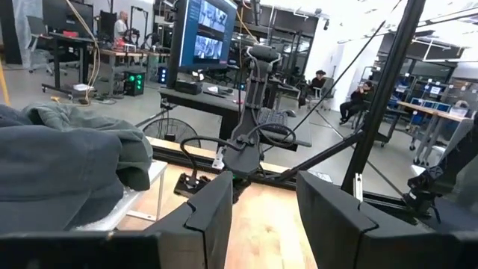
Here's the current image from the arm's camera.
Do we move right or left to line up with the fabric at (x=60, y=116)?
The fabric at (x=60, y=116)? left.
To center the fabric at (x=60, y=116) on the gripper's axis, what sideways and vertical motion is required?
The gripper should go 24.5 cm left and 2.5 cm down.
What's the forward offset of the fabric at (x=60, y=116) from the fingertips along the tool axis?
The fabric at (x=60, y=116): 20.5 cm.
